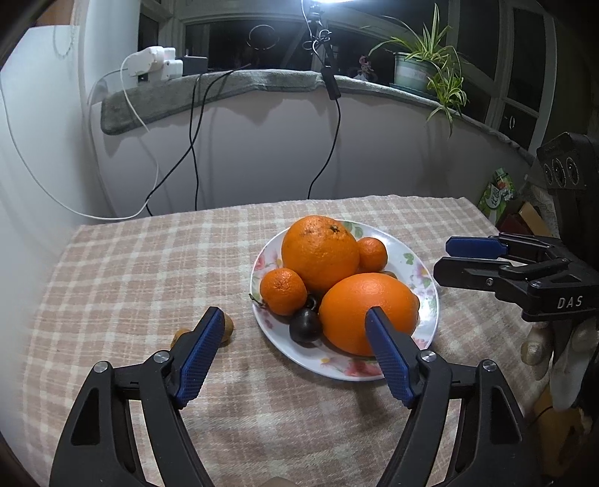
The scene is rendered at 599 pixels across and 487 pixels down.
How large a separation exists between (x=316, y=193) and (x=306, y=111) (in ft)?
0.64

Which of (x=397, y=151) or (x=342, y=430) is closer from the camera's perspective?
(x=342, y=430)

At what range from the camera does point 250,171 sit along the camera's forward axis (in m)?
0.45

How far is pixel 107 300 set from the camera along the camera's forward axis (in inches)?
7.45

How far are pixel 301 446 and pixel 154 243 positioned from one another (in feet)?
0.91

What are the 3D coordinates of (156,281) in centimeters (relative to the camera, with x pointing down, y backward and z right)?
(3.5, -21.9, -15.3)

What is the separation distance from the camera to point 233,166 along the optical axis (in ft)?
1.43

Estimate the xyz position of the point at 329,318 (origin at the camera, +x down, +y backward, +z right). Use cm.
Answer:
(5.0, -15.9, 2.4)

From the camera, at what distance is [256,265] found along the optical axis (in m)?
0.20

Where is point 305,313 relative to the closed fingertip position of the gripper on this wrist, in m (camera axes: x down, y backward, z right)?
(0.012, -0.032, 0.008)

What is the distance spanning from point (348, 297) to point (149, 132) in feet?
1.46

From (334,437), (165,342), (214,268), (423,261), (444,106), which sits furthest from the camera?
(444,106)

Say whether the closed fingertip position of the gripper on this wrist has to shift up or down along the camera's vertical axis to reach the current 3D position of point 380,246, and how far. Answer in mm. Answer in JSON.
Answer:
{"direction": "up", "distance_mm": 37}

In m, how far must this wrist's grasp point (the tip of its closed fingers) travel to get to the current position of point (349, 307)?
0.04

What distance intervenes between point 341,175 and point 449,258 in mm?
425

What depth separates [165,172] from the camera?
0.40m

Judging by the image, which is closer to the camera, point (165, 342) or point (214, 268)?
point (165, 342)

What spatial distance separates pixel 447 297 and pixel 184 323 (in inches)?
11.40

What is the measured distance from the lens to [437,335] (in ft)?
0.63

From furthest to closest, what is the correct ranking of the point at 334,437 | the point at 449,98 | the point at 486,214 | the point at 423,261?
the point at 486,214, the point at 449,98, the point at 423,261, the point at 334,437

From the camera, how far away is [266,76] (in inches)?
12.51

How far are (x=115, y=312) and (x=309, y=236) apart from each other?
0.707 feet

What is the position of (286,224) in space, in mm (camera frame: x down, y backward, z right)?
(-32, -305, -12)

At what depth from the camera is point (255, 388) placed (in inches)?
6.06

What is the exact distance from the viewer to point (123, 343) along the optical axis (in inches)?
6.29

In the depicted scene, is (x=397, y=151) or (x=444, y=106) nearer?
(x=444, y=106)

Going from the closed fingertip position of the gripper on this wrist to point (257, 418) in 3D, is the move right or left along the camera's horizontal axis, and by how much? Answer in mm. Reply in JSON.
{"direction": "left", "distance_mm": 28}
